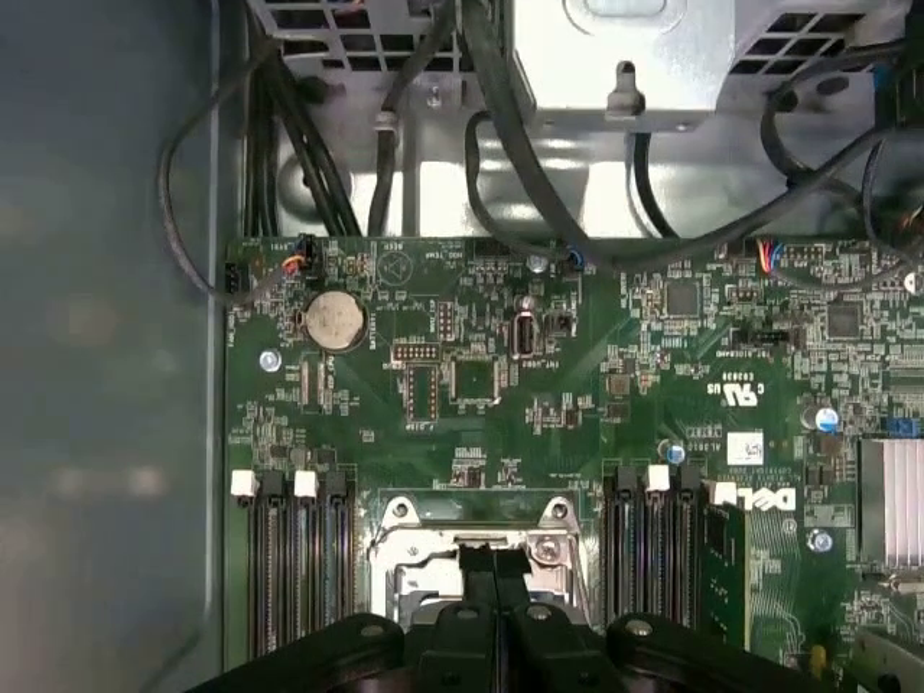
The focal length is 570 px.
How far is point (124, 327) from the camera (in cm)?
14.6
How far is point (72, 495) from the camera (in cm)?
12.7
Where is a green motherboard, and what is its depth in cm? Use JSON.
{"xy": [690, 407], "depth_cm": 20.3}
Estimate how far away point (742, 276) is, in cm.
20.4
